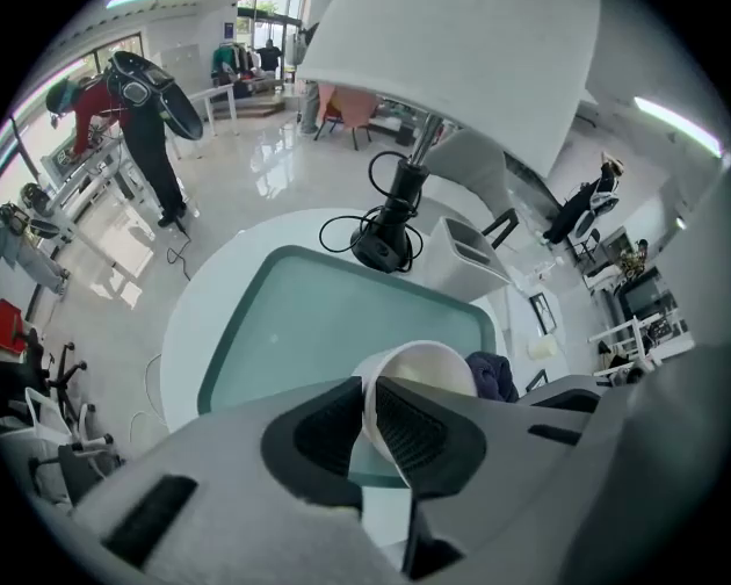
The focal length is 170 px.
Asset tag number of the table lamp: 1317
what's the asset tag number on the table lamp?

The table lamp's asset tag number is 1317.

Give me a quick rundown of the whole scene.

A gripper is holding a cup-like container over a tray on a table, with a lamp standing just behind it. Around it is a bright room with a shiny floor, and people wearing bulky gear on their backs are standing at the left and right. Clothes hang on a rack at the far end, and there are office chairs at the lower left.

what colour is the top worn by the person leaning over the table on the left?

The top is red.

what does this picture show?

A fisheye view of a gripper holding a cup-like container over a tray on a table, in a bright room with people working in the background.

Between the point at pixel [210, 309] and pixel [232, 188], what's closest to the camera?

The point at pixel [210, 309] is the nearer one.

